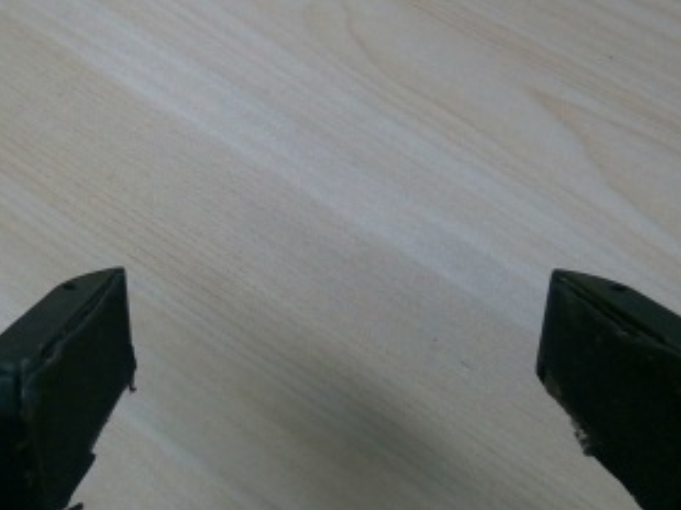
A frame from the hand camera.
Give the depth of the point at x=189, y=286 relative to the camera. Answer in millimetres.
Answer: 149 mm.
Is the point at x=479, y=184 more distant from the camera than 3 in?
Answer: Yes.
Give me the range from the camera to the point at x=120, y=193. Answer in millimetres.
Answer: 155 mm.
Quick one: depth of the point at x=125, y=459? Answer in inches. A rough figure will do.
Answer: 5 in.
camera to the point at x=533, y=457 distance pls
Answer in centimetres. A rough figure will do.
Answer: 14 cm.
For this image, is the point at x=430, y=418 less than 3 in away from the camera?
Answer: No.
